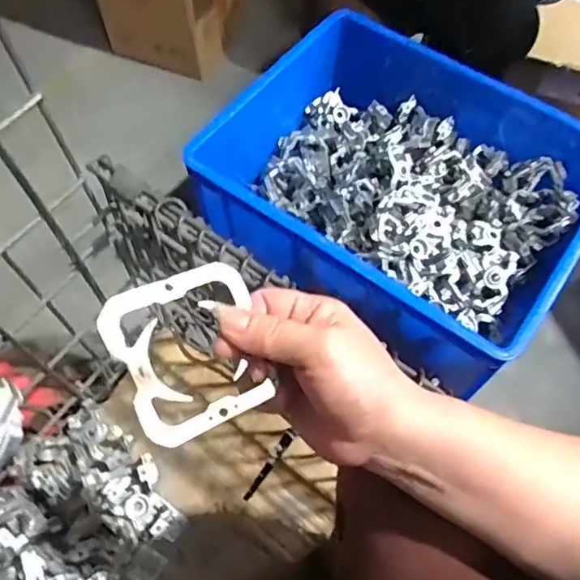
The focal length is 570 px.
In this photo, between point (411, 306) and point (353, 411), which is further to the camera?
point (411, 306)

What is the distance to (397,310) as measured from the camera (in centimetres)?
74.0

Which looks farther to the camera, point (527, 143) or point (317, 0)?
point (317, 0)

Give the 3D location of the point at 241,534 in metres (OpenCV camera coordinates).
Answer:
(-0.060, 0.308, 0.714)

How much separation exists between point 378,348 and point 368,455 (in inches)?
2.15

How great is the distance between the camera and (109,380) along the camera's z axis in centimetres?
80.7

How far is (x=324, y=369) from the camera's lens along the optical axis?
0.266m

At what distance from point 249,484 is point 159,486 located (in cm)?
11.7

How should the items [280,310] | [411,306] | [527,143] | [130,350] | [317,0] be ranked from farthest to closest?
[317,0], [527,143], [411,306], [280,310], [130,350]

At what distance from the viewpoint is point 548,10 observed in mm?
1128

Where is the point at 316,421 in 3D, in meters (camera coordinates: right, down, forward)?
(0.014, 0.067, 0.287)

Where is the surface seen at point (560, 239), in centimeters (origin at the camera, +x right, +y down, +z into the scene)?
(39.4, -7.2, 80.7)

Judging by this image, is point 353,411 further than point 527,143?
No

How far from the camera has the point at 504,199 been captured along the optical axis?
86.8 cm

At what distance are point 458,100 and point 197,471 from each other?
73.4cm

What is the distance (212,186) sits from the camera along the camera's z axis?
82.7 centimetres

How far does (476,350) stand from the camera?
66.6cm

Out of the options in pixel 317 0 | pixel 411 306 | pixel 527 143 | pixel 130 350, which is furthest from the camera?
pixel 317 0

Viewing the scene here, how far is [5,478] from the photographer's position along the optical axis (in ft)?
2.285

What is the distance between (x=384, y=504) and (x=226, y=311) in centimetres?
18.1

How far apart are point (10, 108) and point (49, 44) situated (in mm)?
197

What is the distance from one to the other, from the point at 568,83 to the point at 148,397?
109.6cm

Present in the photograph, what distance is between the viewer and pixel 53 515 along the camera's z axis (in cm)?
70.8
